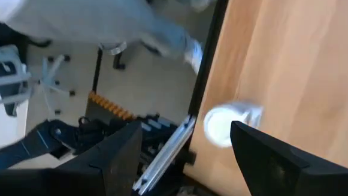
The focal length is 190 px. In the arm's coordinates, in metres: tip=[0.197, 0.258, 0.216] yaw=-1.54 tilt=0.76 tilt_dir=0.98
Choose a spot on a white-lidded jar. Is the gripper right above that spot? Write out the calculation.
White-lidded jar: pixel (225, 123)
Spot straight below the gripper: (269, 114)
Error right in the image ≈ -0.023 m
Error up in the image ≈ -0.007 m
Image right, in the arm's axes = (cos(yaw), sin(yaw)) = (cos(-1.54), sin(-1.54)) = (0.031, -1.000)
Image up, in the arm's axes = (-sin(yaw), cos(yaw)) = (1.000, 0.031)
Move = error right × image right + error up × image up = -0.023 × (0.031, -1.000) + (-0.007) × (1.000, 0.031) = (-0.008, 0.023) m
New position = tip + move = (0.197, 0.258) + (-0.008, 0.023) = (0.189, 0.281) m
Length of the move = √((-0.008)² + 0.023²) = 0.024 m
Lined up (within 0.02 m)? 0.024 ≥ 0.02, so no
